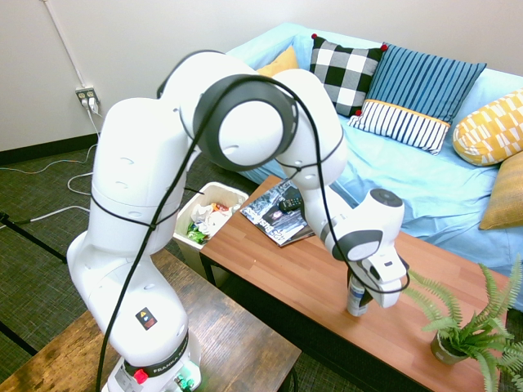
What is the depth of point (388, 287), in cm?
68.4
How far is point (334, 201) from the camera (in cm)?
66.8
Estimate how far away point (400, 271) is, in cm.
67.9
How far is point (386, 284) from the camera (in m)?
0.682
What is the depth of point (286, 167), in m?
0.468
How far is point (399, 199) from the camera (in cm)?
62.5
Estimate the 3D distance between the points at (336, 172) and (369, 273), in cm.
37.9
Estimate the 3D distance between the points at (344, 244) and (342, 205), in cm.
8.8
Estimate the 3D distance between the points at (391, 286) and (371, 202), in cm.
20.1
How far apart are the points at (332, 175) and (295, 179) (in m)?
0.054
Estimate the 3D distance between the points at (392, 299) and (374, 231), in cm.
20.0
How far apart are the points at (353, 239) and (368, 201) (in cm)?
8.5
